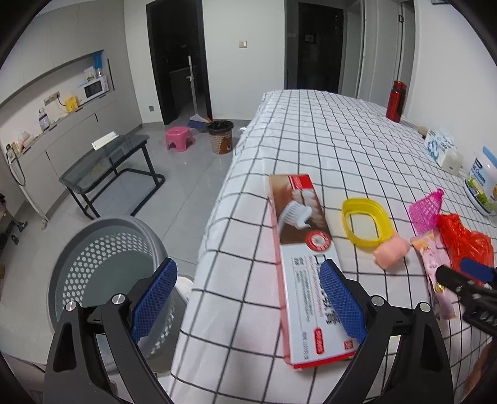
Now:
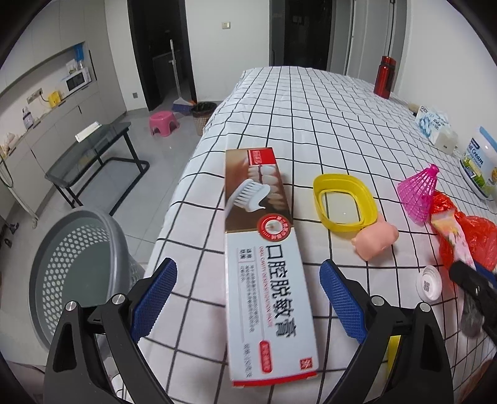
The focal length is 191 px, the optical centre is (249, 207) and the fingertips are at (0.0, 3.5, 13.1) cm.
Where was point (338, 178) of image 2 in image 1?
[361, 201]
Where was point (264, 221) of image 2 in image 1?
[310, 236]
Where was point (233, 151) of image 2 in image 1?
[275, 175]
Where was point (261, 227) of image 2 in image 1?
[309, 241]
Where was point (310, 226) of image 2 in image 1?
[340, 241]
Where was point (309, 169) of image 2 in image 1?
[336, 193]
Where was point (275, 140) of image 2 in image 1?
[305, 166]
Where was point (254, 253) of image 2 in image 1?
[305, 261]
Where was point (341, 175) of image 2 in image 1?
[362, 198]
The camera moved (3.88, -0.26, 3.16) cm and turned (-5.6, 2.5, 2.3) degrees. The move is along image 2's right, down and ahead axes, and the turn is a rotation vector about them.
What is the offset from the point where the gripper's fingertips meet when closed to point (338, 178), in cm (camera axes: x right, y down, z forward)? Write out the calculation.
In image 1: (361, 201)
Lens distortion: too large to triangulate
Depth ~ 20.1 cm
Right of the camera ~ 10.3 cm
Down from the camera ~ -3.4 cm
From the fingertips = (right, down, depth) - fingertips = (10.3, -3.4, 20.1) - (0.0, 3.5, 13.1) = (10.3, -6.9, 7.0) cm
If I closed now, would that point be between the fingertips? no
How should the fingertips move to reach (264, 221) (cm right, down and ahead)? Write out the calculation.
In image 1: (310, 236)
Lens distortion: too large to triangulate
Depth ~ 14.2 cm
Right of the camera = (x - centre x) * depth / focal length = (264 - 249) * 14.2 / 191 = 1.1 cm
Down from the camera = (y - centre y) * depth / focal length = (221 - 207) * 14.2 / 191 = 1.0 cm
From the fingertips = (right, down, depth) - fingertips = (1.1, 1.0, 14.2) - (0.0, 3.5, 13.1) = (1.1, -2.5, 1.1) cm
If I closed now, would that point be between the fingertips? no
